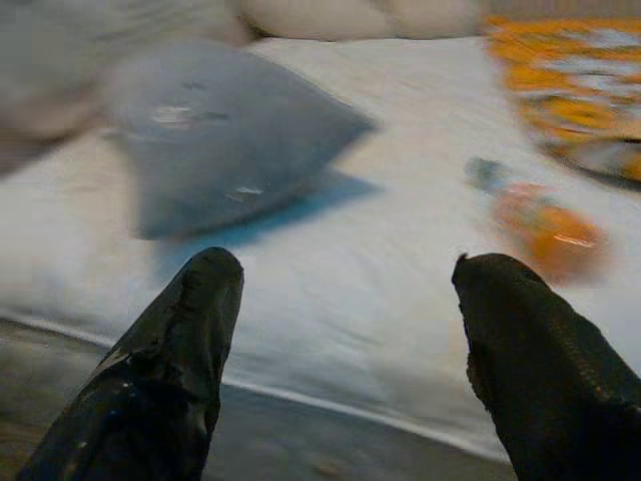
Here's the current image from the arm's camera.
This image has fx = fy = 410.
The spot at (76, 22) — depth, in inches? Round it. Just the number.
31
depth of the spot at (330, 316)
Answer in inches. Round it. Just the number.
16
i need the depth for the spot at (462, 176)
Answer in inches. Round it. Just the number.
22
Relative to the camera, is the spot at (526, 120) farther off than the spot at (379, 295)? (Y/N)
Y.
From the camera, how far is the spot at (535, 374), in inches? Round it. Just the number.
3
